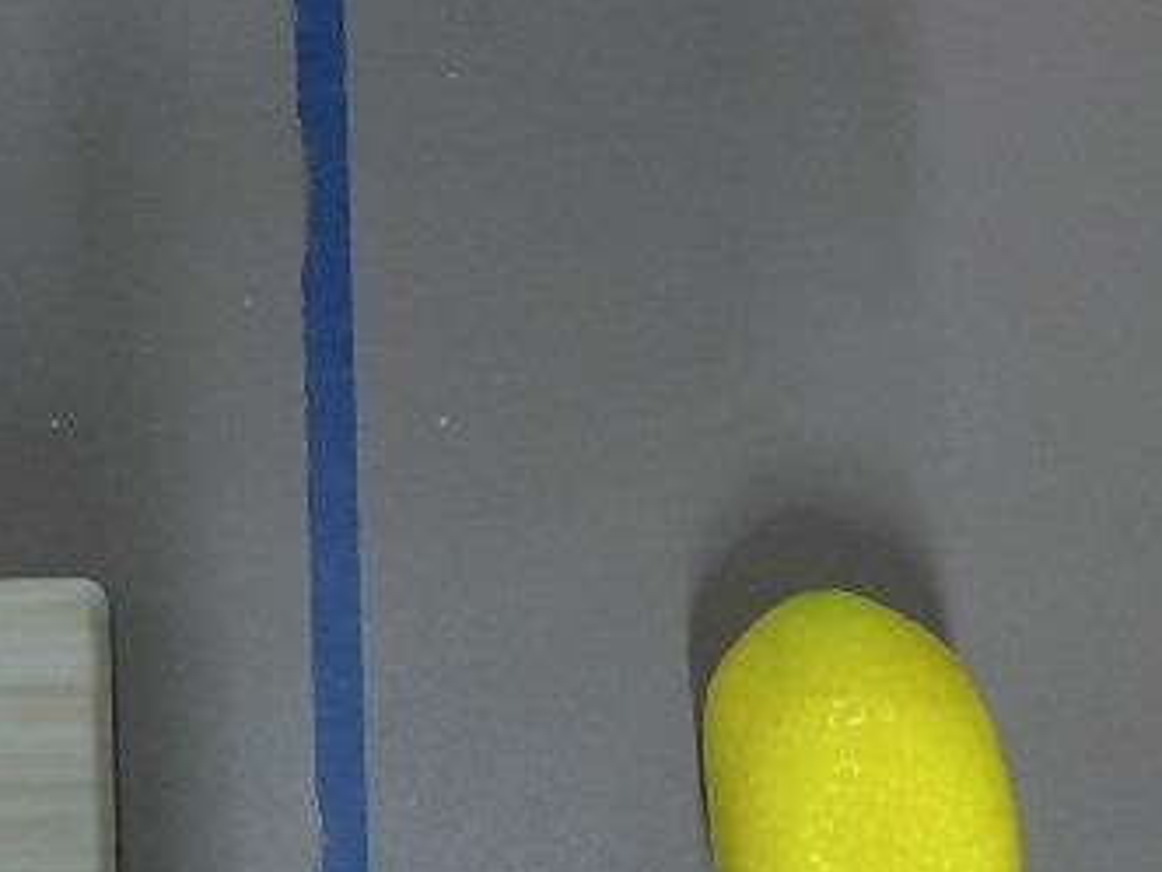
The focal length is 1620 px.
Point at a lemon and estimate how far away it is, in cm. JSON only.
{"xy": [859, 786], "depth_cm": 28.2}
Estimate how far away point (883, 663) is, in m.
0.29
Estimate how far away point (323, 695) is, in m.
0.33
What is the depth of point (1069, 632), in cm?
32.4
